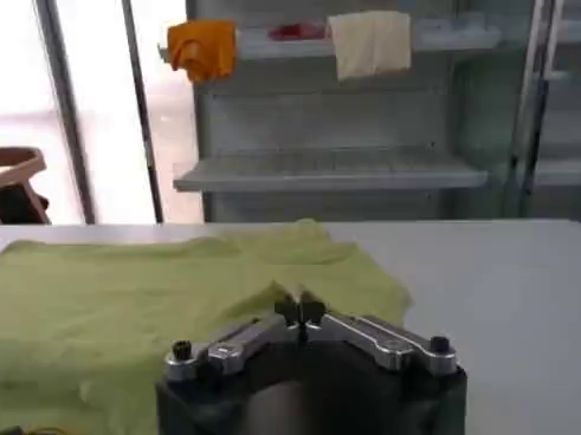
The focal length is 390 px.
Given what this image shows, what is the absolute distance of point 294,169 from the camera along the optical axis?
1211 millimetres

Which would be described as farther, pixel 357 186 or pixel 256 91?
pixel 256 91

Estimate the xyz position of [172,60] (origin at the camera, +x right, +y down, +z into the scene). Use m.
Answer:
(-0.321, -0.425, 1.066)

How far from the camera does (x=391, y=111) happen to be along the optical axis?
141.2 centimetres

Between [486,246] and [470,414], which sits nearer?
[470,414]

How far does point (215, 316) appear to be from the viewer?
0.365 meters

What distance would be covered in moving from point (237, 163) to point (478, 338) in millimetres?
1093

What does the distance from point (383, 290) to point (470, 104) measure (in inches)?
42.03

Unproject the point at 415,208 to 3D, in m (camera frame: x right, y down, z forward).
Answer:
(0.474, -0.033, 1.483)

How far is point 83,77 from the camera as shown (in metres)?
1.707

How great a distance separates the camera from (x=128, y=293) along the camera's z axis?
1.386 feet

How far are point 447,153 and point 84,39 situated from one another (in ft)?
5.060

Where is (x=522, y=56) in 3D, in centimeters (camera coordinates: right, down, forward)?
(53.9, -37.4, 91.1)

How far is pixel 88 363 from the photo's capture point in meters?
0.300

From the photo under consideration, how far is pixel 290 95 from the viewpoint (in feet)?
4.666

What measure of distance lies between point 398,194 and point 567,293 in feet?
3.609

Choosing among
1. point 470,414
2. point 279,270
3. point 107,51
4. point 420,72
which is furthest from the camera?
point 107,51

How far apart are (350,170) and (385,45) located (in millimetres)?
353

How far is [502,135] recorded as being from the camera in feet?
3.377

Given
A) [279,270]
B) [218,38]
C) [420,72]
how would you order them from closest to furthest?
[279,270] → [218,38] → [420,72]

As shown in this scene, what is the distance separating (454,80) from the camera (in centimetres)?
134.6

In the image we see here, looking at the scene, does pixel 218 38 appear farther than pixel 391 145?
No

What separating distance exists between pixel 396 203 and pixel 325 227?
3.152ft
